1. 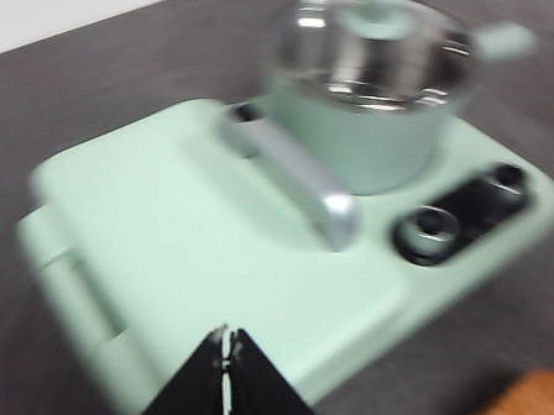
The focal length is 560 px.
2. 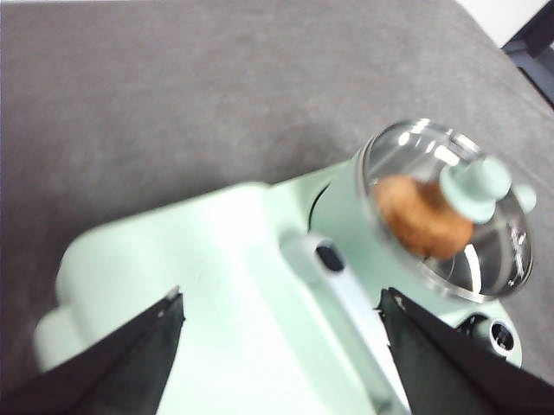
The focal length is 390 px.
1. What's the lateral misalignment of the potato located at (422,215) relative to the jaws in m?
right: 0.101
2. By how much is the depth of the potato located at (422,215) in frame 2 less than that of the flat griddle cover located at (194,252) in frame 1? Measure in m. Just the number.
0.081
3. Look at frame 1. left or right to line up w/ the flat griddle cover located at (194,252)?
left
